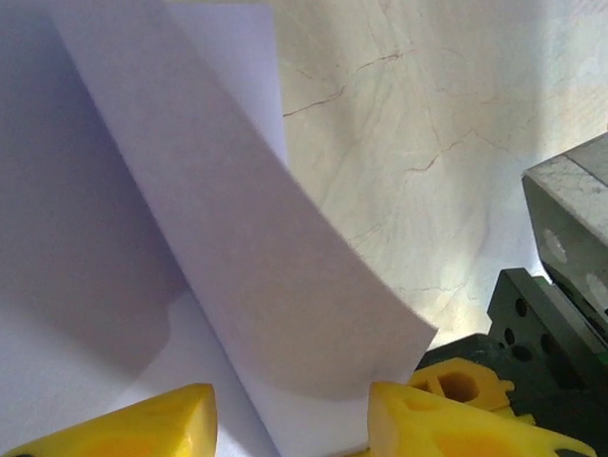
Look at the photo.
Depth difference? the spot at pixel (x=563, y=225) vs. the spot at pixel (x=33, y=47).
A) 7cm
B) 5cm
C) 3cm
C)

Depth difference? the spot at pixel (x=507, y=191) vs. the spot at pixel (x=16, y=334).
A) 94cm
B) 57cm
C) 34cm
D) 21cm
D)

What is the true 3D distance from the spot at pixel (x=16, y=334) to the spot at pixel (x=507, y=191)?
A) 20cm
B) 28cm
B)

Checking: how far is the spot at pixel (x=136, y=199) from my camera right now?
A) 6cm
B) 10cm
B)

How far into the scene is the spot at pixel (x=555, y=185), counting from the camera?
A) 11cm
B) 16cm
A)

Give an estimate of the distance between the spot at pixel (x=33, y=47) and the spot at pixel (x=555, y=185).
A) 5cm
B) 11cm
B)

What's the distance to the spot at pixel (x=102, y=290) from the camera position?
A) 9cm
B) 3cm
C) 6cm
A)

